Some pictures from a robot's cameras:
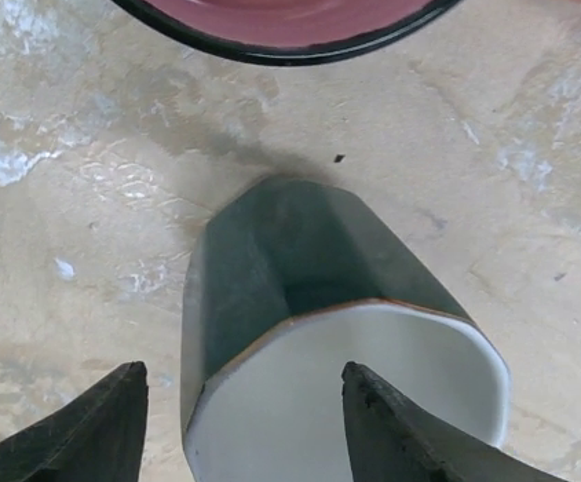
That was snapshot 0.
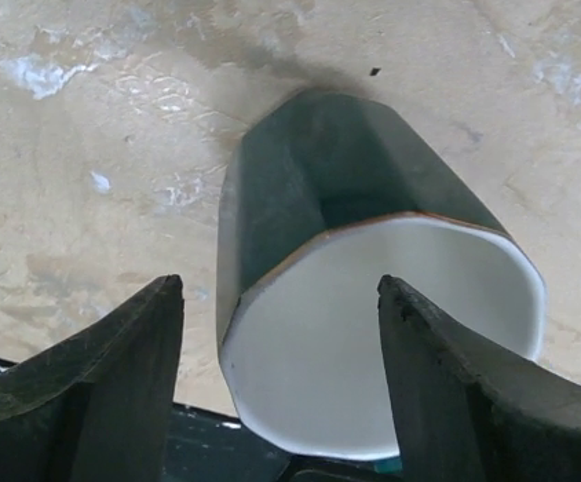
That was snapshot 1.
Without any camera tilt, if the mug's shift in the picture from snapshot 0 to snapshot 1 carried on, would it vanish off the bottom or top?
top
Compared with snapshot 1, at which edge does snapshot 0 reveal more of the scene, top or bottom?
top
